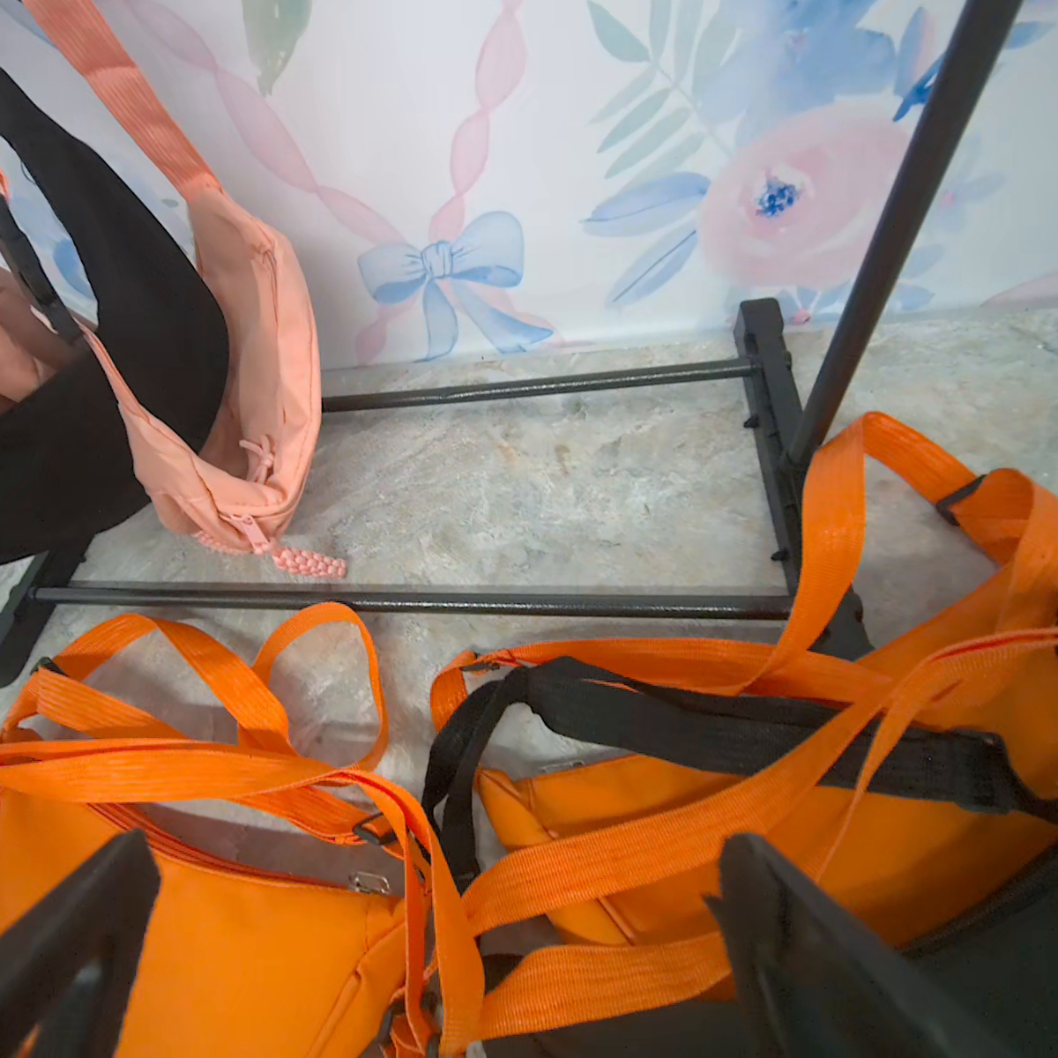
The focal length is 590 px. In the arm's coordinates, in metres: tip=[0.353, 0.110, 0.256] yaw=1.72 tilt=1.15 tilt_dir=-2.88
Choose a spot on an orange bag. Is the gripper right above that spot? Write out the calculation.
Orange bag: at (279, 964)
Going straight down, the gripper lands at: (555, 972)
Error right in the picture ≈ -0.129 m
Error up in the picture ≈ 0.004 m
Picture right, in the arm's axes = (cos(yaw), sin(yaw)) = (cos(1.72), sin(1.72)) = (-0.149, 0.989)
Picture up, in the arm's axes = (-sin(yaw), cos(yaw)) = (-0.989, -0.149)
Move = error right × picture right + error up × picture up = -0.129 × (-0.149, 0.989) + 0.004 × (-0.989, -0.149) = (0.015, -0.128) m
Target = tip + move = (0.353, 0.110) + (0.015, -0.128) = (0.368, -0.018) m
Distance to move = √(0.015² + (-0.128)²) = 0.129 m
Lined up (within 0.02 m)? 0.129 ≥ 0.02, so no
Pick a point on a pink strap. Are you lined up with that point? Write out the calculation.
Pink strap: at (150, 119)
Going straight down, the gripper lands at: (555, 972)
Error right in the picture ≈ -0.172 m
Error up in the picture ≈ 0.361 m
Picture right, in the arm's axes = (cos(yaw), sin(yaw)) = (cos(1.72), sin(1.72)) = (-0.149, 0.989)
Picture up, in the arm's axes = (-sin(yaw), cos(yaw)) = (-0.989, -0.149)
Move = error right × picture right + error up × picture up = -0.172 × (-0.149, 0.989) + 0.361 × (-0.989, -0.149) = (-0.331, -0.224) m
Target = tip + move = (0.353, 0.110) + (-0.331, -0.224) = (0.022, -0.114) m
Distance to move = √((-0.331)² + (-0.224)²) = 0.400 m
Lined up (within 0.02 m)? 0.400 ≥ 0.02, so no
